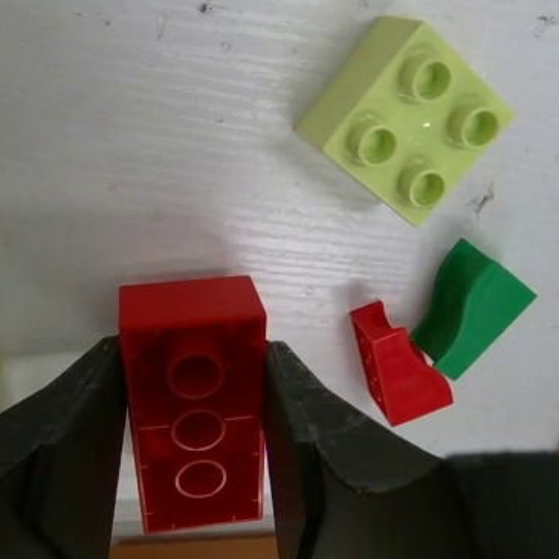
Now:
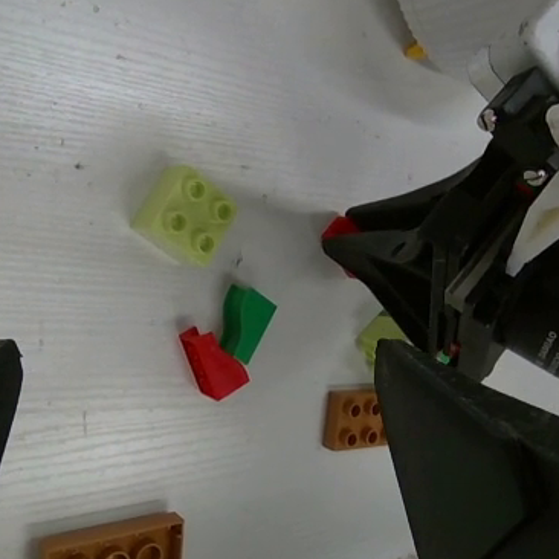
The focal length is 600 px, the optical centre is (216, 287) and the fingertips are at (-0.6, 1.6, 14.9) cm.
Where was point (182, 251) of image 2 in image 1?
[379, 194]
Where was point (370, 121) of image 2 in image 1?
out of view
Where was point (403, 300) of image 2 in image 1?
out of view
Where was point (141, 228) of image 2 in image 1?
[310, 138]
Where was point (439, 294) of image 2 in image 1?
out of view
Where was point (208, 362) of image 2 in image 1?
[389, 371]
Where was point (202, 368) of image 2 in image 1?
[378, 377]
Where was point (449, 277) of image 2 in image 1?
out of view
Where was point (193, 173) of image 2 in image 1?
[430, 40]
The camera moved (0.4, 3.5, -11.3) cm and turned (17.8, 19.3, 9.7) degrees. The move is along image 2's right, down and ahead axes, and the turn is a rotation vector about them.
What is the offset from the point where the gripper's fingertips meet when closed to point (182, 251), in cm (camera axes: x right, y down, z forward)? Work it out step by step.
In image 1: (379, 194)
Lens distortion: small
Without the rotation = (379, 194) rotated by (-17.8, -19.3, -9.7) degrees = (171, 374)
Shift in y = 374 - 251 = 123 px
Pixels from centre = 374 - 287 = 87 px
Depth = (focal length × move down - pixels from centre × move ahead) / shift = (600 × 3.5 - 87 × (-11.3)) / 123 = (2100 - (-983.1)) / 123 = 3083.1 / 123 = 25.1 cm
Right of the camera = (x - centre x) × depth / focal length = (182 - 216) × 25.1 / 600 = -1.4 cm
Down from the camera = (y - centre y) × depth / focal length = (251 - 287) × 25.1 / 600 = -1.5 cm
From the fingertips = (right, down, depth) - fingertips = (-1.4, -1.5, 25.1) - (-0.6, 1.6, 14.9) = (-0.8, -3.1, 10.2) cm
Between the fingers? no
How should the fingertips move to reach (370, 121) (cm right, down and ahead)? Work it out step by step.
In image 1: out of view, so can't triangulate
Depth ≈ 32.4 cm
Right of the camera = (x - centre x) × depth / focal length = (370 - 216) × 32.4 / 600 = 8.3 cm
Down from the camera = (y - centre y) × depth / focal length = (121 - 287) × 32.4 / 600 = -9.0 cm
From the fingertips = (right, down, depth) - fingertips = (8.3, -9.0, 32.4) - (-0.6, 1.6, 14.9) = (8.9, -10.6, 17.5) cm
Between the fingers? no
